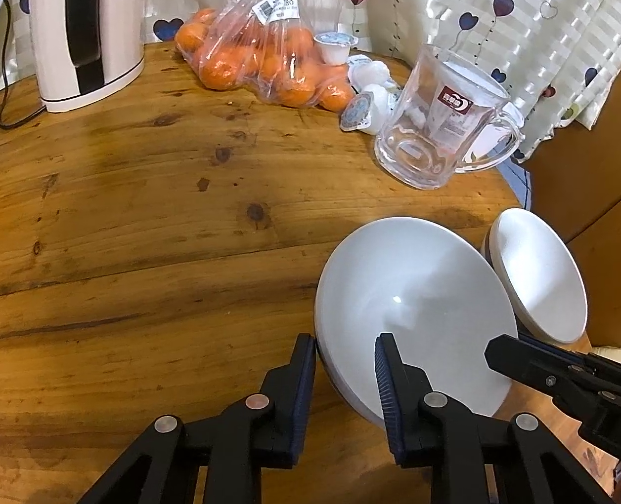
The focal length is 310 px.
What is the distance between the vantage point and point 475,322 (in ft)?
0.48

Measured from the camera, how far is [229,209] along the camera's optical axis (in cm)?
20.8

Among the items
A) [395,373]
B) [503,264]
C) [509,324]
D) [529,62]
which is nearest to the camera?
[395,373]

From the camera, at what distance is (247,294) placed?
0.18 meters

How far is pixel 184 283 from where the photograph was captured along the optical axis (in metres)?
0.17

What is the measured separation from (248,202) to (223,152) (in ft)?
0.19

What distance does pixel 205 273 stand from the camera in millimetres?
180

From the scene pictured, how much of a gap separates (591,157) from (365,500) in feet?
3.27

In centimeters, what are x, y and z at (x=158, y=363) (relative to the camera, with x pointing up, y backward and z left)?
(-6.0, -14.5, 8.6)

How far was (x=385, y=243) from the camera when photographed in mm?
153

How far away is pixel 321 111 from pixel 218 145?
0.12 metres

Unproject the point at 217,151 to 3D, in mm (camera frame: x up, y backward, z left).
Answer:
(83, -234, 78)

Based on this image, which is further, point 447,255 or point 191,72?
point 191,72

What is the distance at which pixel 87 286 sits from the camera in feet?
0.51

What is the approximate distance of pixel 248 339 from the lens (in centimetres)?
16.5

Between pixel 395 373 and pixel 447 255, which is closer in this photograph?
pixel 395 373

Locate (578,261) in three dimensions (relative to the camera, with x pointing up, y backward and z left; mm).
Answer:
(-18, -671, -828)

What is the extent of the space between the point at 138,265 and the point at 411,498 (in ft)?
0.73

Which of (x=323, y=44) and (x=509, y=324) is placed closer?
(x=509, y=324)

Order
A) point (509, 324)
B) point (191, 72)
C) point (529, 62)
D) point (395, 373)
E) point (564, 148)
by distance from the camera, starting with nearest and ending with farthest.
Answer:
point (395, 373), point (509, 324), point (191, 72), point (529, 62), point (564, 148)

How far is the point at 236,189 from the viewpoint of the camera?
21.8 centimetres

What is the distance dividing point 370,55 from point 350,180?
366mm

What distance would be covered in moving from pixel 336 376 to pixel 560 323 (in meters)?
0.19
